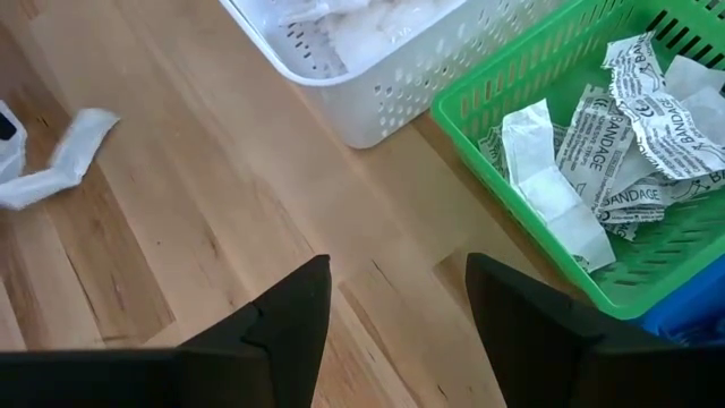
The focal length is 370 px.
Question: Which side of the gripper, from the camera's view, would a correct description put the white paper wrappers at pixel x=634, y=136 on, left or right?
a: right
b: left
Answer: a: right

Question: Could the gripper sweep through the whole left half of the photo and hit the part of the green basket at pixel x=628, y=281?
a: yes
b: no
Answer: b: no

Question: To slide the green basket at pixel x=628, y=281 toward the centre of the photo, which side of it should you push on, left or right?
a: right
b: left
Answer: a: right

